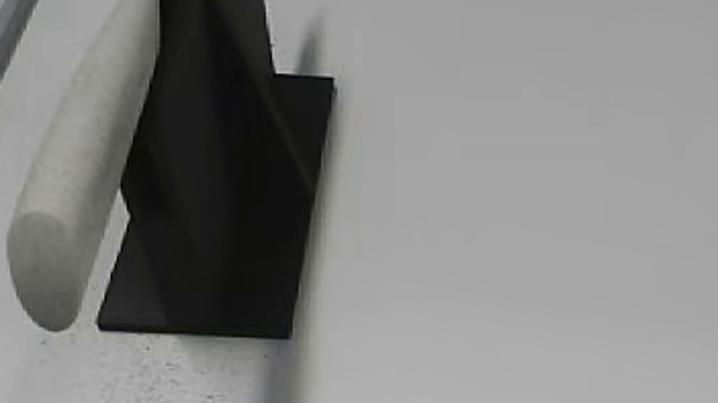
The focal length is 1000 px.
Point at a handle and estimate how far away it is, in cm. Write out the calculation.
Location: (66, 197)
Endpoints: (48, 134), (126, 160)
Apparent span = √((126 − 48)² + (160 − 134)²) = 82 px
Actual span ≈ 2.2 cm
Depth = focal length × actual span / apparent span = 1000 × 2.2 / 82 = 26.8 cm
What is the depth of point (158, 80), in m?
0.328
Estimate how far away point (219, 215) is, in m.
0.405
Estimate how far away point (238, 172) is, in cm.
42.7
